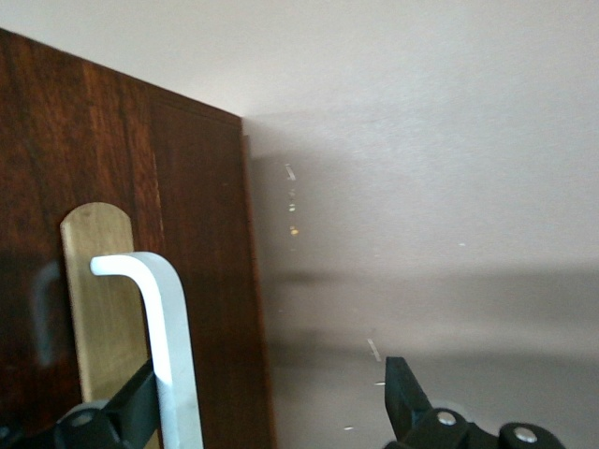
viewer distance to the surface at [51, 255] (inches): 5.4
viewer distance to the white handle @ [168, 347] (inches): 5.1
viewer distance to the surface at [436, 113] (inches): 9.0
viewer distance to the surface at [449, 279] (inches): 9.2
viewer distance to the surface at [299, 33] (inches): 10.3
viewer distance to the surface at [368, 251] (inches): 10.0
